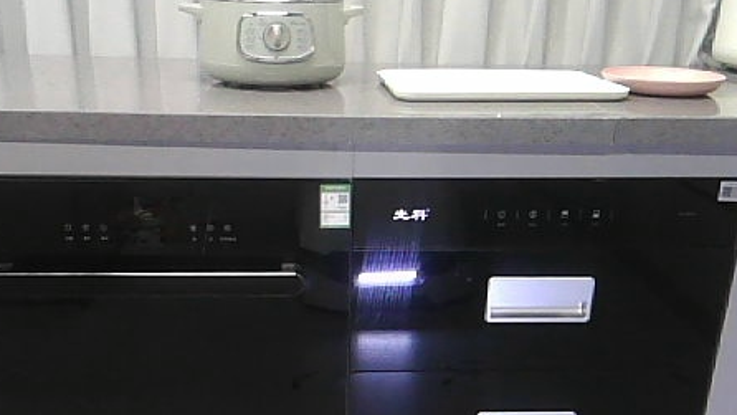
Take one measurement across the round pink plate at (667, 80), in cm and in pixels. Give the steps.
Real size ≈ 17.9 cm
Edges: (605, 77), (719, 84)
Apparent size = √((719 - 605)² + (84 - 77)²) = 114 px
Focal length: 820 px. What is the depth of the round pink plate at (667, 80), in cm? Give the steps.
Distance from the camera = focal length × real size / apparent size = 820 × 17.9 / 114 = 128.8 cm
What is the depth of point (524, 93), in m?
1.29
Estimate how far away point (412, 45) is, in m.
1.71
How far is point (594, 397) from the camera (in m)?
1.34
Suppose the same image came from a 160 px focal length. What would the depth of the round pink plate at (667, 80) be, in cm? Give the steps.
Distance from the camera = focal length × real size / apparent size = 160 × 17.9 / 114 = 25.1 cm
